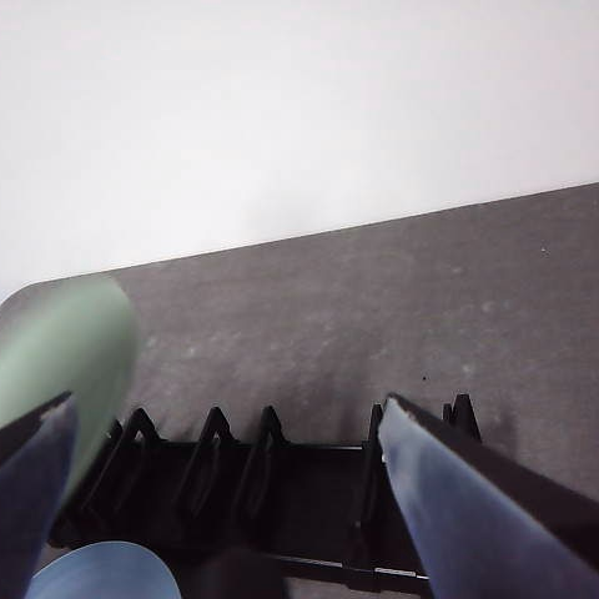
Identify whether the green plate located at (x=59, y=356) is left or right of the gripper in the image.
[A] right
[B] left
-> [B]
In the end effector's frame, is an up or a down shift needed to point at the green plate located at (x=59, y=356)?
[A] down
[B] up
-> [A]
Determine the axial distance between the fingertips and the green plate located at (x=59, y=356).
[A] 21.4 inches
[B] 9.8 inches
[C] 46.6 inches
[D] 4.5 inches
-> [B]
